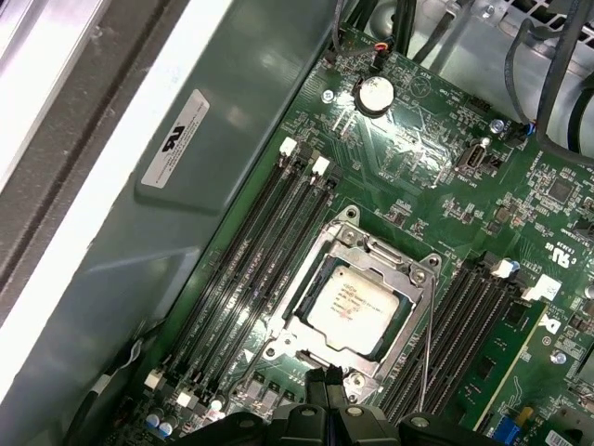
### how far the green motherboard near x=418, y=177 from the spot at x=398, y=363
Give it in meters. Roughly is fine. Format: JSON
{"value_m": 0.11}

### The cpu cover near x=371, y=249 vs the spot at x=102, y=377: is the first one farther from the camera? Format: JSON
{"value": true}

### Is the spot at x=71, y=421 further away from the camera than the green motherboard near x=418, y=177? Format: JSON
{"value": false}

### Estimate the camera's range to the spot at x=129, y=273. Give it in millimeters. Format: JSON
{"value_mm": 133}

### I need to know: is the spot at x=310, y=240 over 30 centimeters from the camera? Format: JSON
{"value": false}

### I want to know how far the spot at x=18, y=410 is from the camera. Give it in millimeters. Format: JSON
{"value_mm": 111}

